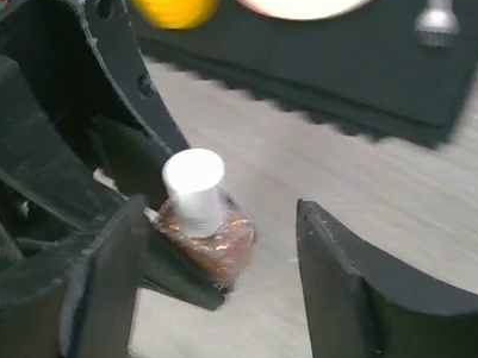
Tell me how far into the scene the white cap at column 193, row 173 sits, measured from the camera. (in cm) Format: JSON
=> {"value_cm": 14.3}
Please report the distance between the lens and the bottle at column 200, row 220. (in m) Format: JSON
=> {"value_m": 0.153}
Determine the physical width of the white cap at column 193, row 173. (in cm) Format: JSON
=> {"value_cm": 1.7}
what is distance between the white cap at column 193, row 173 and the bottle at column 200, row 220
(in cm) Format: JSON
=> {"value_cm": 1.9}
